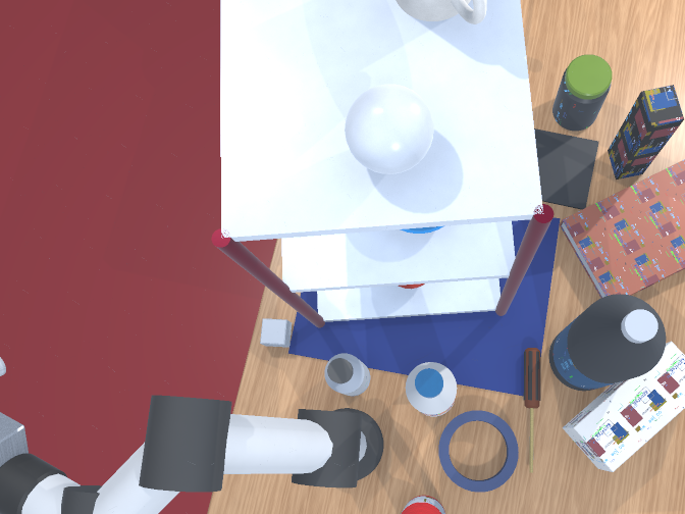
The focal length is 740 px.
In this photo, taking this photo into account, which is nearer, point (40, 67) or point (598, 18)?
point (598, 18)

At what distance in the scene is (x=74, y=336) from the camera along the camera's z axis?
2065mm

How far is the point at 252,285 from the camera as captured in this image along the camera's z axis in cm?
202.8

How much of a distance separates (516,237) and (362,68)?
1.611 feet

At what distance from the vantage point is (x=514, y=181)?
0.563 meters

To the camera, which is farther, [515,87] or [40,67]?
[40,67]

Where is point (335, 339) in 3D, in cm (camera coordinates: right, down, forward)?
(-0.9, 11.4, 102.2)

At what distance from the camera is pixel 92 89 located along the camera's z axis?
2238 millimetres

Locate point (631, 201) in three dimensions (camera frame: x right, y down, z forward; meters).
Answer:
(0.392, -0.075, 0.981)

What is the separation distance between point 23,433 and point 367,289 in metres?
0.461

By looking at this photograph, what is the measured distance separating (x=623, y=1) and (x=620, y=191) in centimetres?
30.9

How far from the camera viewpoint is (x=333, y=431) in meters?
0.780

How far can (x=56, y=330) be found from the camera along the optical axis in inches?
81.73

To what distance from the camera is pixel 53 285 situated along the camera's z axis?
210.9 cm

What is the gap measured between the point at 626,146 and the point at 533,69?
20.7cm

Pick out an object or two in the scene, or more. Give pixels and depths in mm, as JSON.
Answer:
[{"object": "cube", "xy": [275, 332], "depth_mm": 1001}, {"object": "jar", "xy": [582, 92], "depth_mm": 935}, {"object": "box", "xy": [636, 410], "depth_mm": 863}, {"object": "tile", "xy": [565, 167], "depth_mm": 1030}]

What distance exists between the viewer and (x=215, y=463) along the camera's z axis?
2.118 feet
